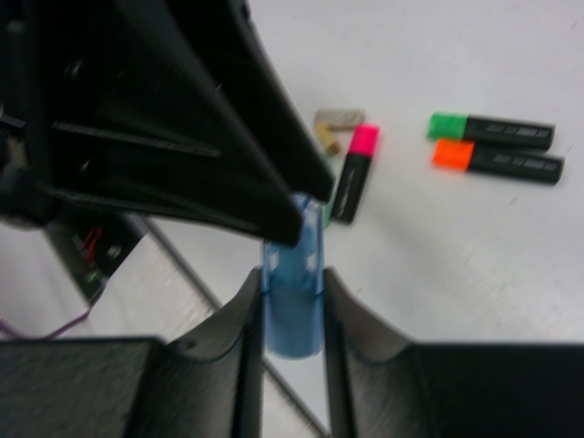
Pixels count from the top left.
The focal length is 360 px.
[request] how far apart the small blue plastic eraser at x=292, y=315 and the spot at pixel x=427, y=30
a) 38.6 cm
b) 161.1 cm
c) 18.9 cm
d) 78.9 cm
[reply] a)
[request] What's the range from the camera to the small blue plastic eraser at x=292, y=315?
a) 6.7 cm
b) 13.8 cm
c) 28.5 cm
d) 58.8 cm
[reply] b)
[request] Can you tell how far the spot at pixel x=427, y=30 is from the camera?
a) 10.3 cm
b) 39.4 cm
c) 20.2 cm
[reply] b)
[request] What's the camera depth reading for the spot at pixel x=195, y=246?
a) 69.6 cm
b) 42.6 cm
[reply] b)
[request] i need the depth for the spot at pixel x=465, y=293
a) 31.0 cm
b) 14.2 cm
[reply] a)
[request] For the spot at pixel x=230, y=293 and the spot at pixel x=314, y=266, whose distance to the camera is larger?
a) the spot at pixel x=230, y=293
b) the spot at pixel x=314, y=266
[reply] a)
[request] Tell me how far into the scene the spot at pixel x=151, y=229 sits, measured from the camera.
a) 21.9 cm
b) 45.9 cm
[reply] b)
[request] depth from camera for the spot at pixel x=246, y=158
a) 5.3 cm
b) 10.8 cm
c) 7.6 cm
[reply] b)
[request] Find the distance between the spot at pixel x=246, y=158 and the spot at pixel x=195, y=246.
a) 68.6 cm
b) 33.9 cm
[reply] b)
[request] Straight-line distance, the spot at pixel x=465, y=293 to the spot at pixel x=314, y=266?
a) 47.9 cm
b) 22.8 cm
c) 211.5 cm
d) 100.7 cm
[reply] b)
